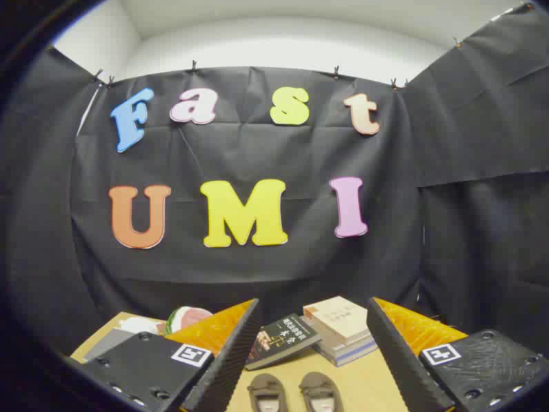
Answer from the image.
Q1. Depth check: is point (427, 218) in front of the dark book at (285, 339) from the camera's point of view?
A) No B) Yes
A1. A)

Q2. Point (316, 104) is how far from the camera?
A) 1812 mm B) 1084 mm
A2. B)

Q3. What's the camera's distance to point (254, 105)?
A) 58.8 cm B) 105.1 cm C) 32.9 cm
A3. B)

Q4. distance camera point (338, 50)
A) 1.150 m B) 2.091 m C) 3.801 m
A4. A)

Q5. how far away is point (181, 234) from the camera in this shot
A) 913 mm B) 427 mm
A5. A)

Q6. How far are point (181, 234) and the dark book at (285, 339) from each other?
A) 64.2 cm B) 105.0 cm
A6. A)

